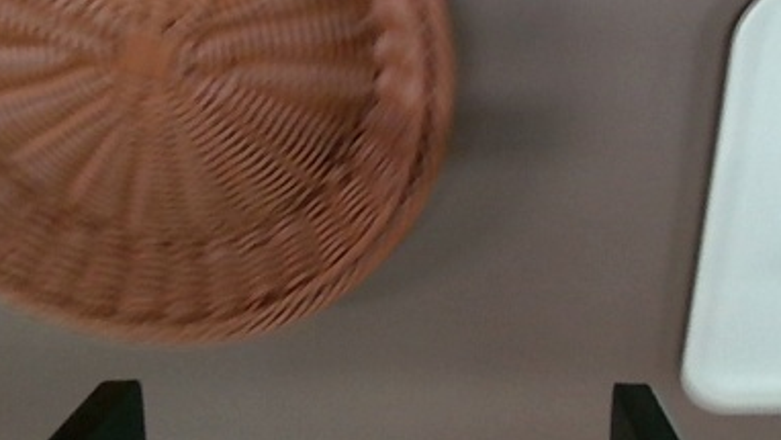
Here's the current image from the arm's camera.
In the photo, the basket seen at (121, 60) is found to the left of the gripper.
The forward distance from the fingertips along the tool axis to the basket seen at (121, 60) is 24.7 centimetres.
In the tool frame, the up-or-down offset from the tool line to the basket seen at (121, 60) is 5.2 centimetres up.
